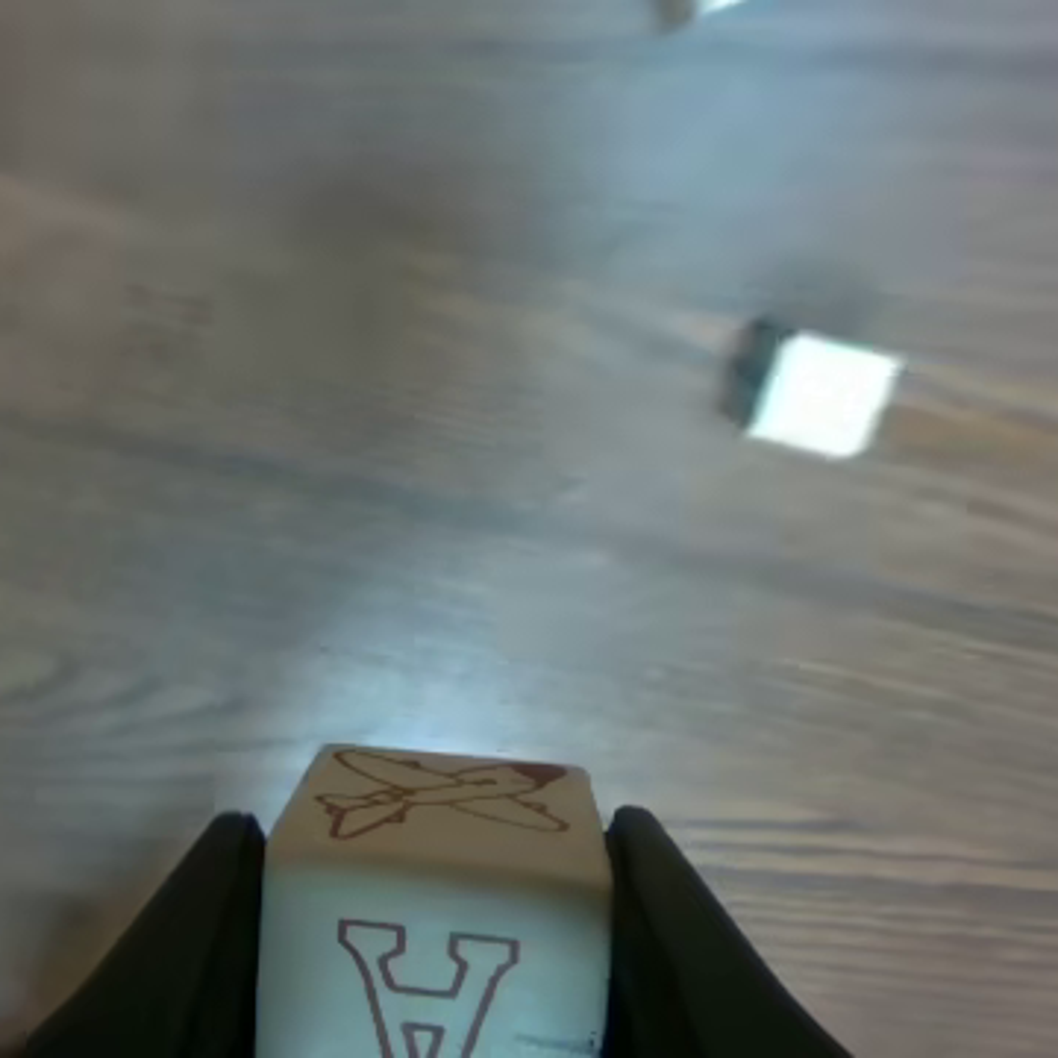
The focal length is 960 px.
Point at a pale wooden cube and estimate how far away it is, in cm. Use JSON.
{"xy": [439, 868], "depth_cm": 8.0}
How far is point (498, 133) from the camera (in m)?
0.276
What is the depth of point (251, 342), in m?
0.300
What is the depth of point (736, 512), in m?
0.310
